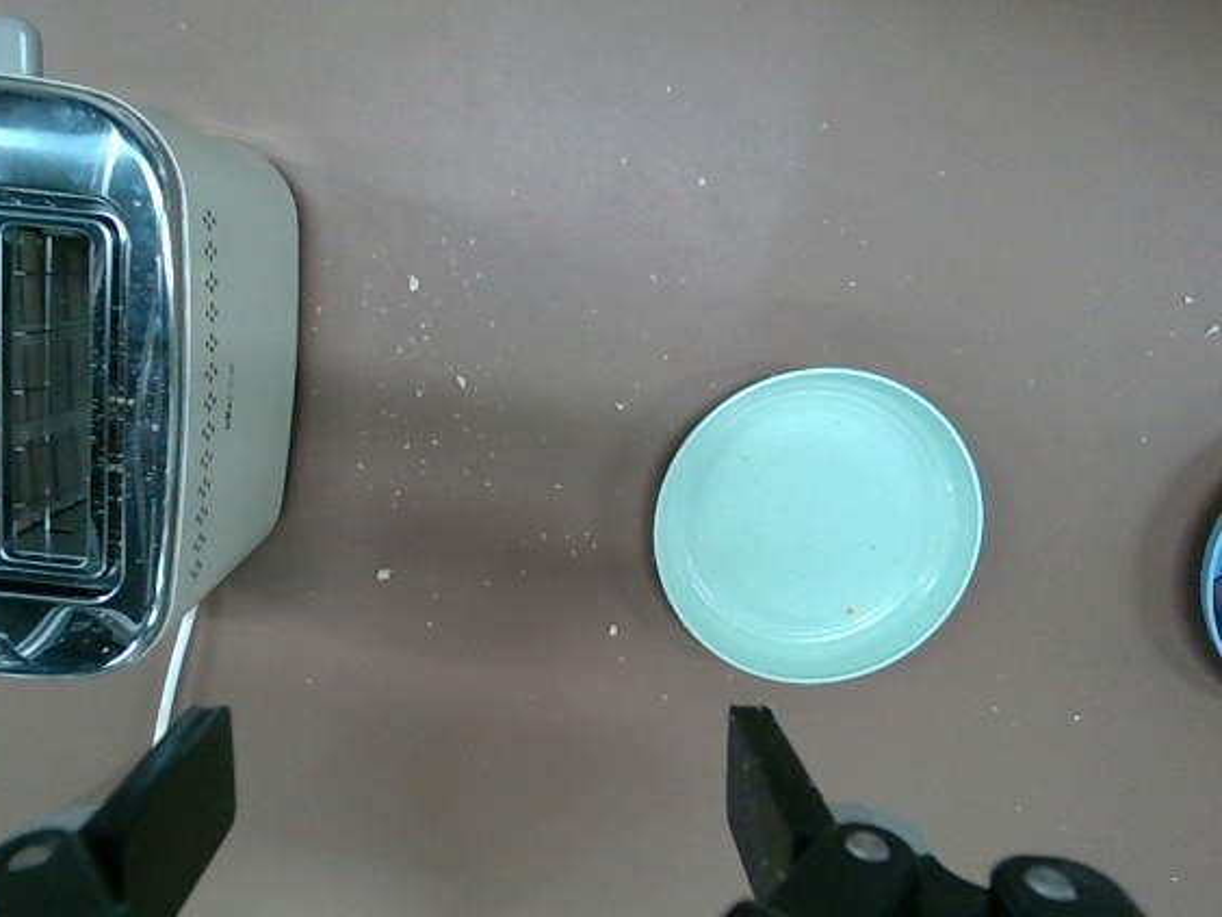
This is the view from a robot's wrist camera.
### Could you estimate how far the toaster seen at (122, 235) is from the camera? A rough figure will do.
I'd estimate 32 cm.

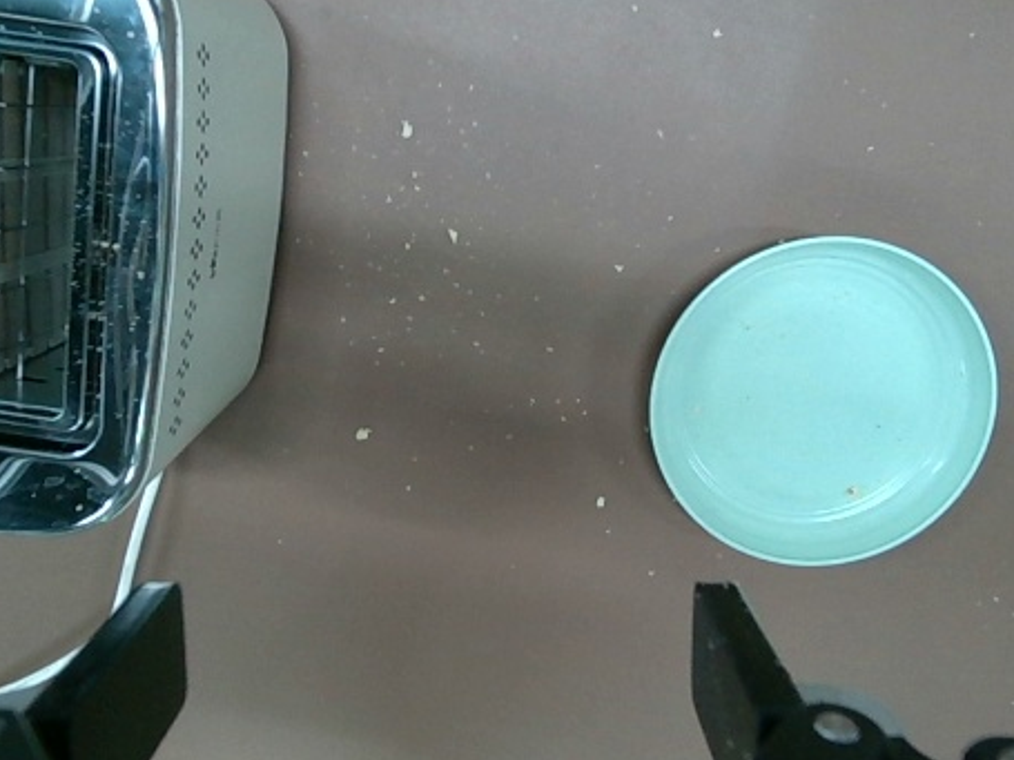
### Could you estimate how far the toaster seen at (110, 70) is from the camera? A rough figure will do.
I'd estimate 31 cm.

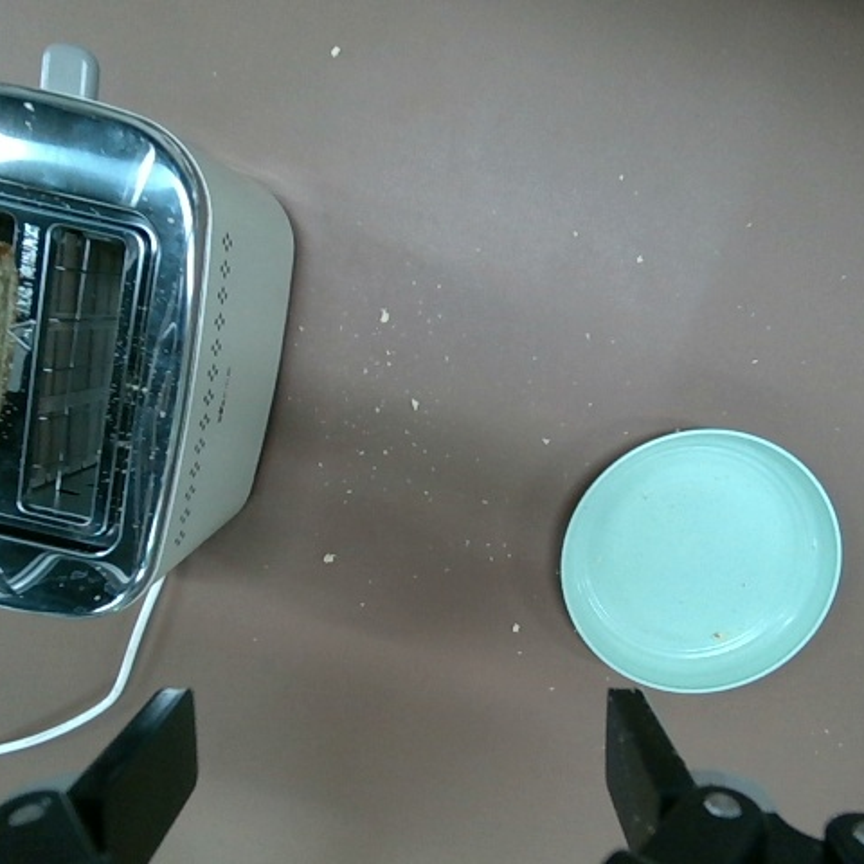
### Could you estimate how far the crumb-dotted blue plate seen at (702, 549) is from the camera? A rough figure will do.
I'd estimate 51 cm.

